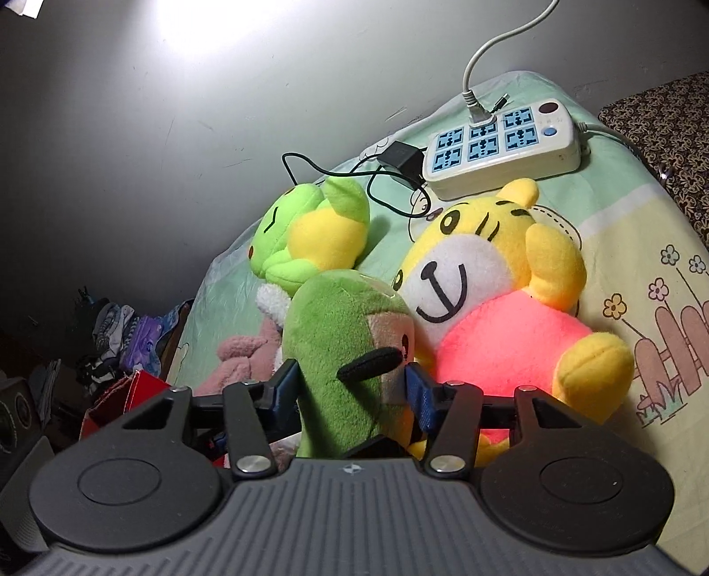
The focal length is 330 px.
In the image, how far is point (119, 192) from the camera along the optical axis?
0.608 metres

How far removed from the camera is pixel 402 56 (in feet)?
1.329

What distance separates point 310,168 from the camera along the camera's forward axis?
1.861ft

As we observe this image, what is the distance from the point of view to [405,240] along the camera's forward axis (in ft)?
1.114

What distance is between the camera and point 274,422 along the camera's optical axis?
0.093m

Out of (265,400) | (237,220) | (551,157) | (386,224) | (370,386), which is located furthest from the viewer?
(237,220)

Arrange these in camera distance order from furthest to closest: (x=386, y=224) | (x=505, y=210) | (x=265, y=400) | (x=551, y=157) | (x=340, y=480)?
(x=386, y=224)
(x=551, y=157)
(x=505, y=210)
(x=265, y=400)
(x=340, y=480)

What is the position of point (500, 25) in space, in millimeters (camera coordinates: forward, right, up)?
(340, 218, 391)

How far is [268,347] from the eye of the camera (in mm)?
282

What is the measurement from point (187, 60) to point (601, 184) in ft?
1.947

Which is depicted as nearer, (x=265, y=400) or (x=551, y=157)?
(x=265, y=400)

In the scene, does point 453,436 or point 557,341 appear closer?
point 453,436

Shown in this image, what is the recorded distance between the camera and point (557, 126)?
237 millimetres

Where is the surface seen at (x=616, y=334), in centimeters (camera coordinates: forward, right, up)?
(15.8, 16.4, -2.9)

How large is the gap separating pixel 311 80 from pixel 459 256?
0.426 m

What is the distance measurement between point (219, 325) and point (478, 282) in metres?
0.460

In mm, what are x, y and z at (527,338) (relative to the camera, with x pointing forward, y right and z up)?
(137, 80, -23)

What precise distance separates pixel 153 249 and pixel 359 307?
0.809m

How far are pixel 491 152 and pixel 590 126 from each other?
0.117 meters

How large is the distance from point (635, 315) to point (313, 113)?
51.3 centimetres

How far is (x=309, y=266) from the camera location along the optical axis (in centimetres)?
33.1

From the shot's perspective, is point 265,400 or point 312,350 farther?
point 312,350

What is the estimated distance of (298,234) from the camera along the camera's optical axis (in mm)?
358
